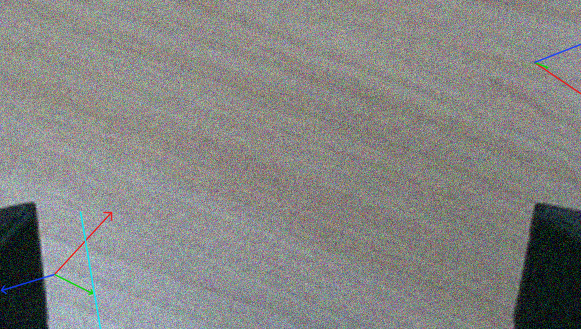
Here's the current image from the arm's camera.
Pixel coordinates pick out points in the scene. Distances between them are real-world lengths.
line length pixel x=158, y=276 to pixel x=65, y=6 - 11.4 cm
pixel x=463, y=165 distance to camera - 16.6 cm
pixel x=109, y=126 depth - 16.7 cm
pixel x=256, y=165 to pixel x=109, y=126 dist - 4.7 cm
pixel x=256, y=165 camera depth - 16.2 cm
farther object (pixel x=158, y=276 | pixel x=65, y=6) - pixel x=65, y=6
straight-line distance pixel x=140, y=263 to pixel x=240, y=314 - 3.0 cm
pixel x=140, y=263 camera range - 14.2 cm
